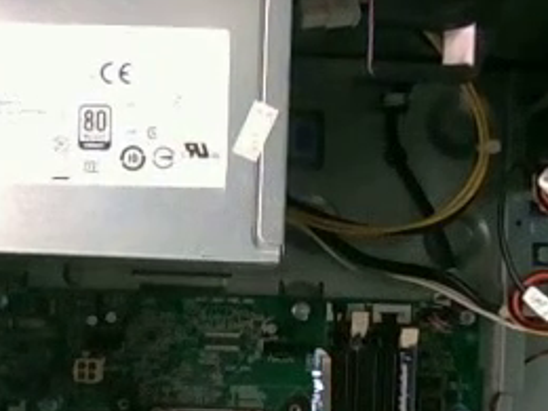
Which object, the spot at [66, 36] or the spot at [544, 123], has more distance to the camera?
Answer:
the spot at [544, 123]
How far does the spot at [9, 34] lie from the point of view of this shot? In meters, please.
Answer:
roughly 0.228 metres
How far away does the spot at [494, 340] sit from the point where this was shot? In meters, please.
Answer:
roughly 0.369 metres
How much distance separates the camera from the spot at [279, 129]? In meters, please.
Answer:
roughly 0.227 metres
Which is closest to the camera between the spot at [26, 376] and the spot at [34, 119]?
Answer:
the spot at [34, 119]
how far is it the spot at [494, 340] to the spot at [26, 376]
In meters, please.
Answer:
roughly 0.206 metres
